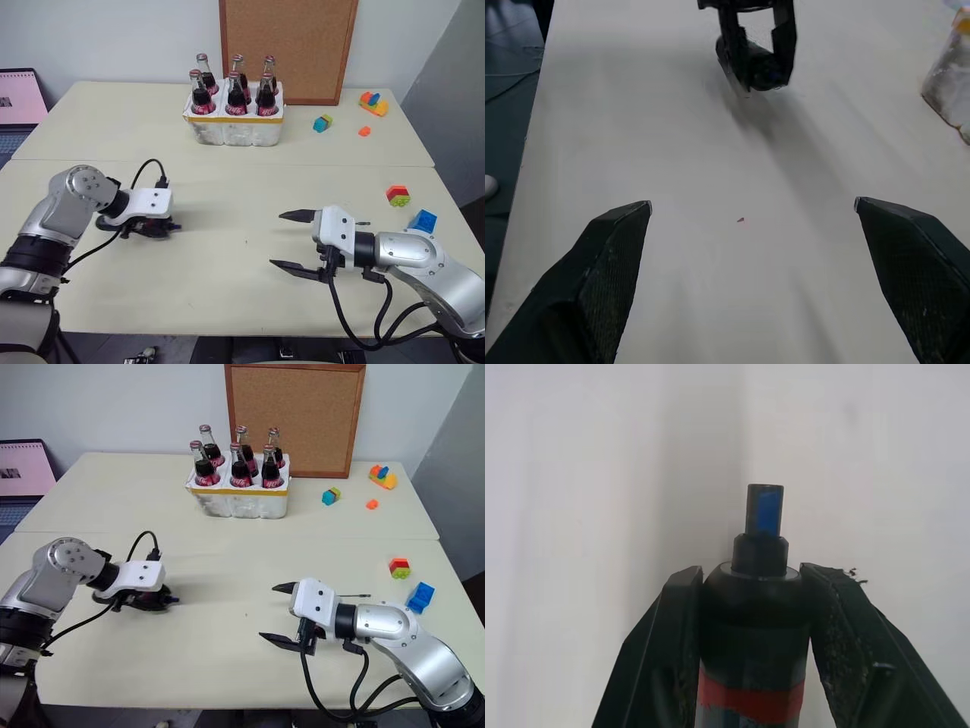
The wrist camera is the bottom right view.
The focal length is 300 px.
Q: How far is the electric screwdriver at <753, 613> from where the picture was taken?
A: around 3.1 inches
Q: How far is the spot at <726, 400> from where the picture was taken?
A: around 6.7 inches
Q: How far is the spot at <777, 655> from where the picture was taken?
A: around 3.1 inches
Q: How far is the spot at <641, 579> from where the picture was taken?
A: around 6.2 inches
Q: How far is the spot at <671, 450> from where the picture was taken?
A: around 6.7 inches
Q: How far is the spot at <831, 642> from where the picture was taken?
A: around 2.9 inches
